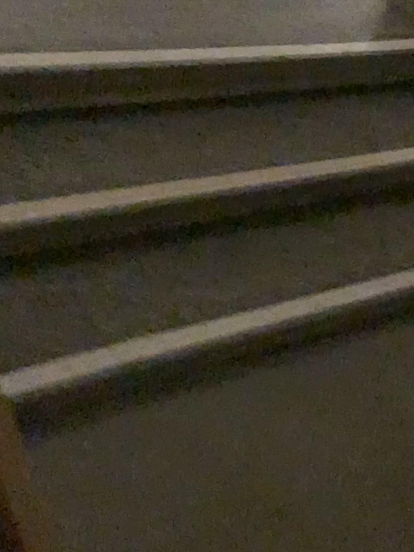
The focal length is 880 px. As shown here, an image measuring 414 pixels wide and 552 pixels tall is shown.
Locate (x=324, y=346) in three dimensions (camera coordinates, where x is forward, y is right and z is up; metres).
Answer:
(2.20, 0.29, -0.18)

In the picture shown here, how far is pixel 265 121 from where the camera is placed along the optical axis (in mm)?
2401

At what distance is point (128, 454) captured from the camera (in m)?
1.82

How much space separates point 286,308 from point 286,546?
0.56m

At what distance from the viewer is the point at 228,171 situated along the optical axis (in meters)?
2.16

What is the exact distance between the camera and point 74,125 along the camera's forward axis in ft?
6.94

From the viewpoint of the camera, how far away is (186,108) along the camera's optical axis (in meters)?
2.32

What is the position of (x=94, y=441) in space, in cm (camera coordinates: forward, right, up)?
(183, -23, -34)

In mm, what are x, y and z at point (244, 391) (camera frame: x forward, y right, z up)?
(2033, 87, -268)

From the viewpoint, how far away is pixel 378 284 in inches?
87.8

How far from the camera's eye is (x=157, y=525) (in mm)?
1721

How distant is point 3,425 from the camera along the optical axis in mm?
1292

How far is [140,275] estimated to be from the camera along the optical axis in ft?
6.64
